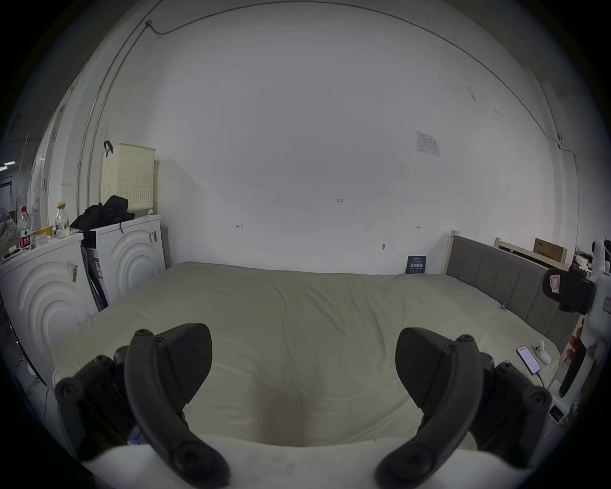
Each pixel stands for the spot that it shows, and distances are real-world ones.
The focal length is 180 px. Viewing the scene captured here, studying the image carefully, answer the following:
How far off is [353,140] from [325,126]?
203 millimetres

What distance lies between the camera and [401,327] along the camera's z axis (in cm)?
58.0

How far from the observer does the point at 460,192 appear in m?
1.082

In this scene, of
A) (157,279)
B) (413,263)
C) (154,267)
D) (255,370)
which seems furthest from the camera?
(413,263)

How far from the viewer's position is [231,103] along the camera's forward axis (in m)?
0.932

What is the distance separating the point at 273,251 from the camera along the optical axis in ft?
3.854

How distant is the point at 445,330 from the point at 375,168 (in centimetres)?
100.6

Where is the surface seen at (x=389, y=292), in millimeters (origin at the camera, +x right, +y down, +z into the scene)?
(442, 251, 876)

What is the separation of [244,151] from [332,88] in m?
0.750

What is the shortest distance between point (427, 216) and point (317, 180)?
2.797ft

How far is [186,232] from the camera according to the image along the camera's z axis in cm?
114.3

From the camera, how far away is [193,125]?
0.958 metres

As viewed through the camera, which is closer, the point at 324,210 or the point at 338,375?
the point at 338,375

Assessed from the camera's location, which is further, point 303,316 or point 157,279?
point 157,279

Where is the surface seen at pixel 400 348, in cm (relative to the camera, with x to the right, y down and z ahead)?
(5.4, 5.8, 8.2)

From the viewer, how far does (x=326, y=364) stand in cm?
43.0

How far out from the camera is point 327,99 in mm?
942
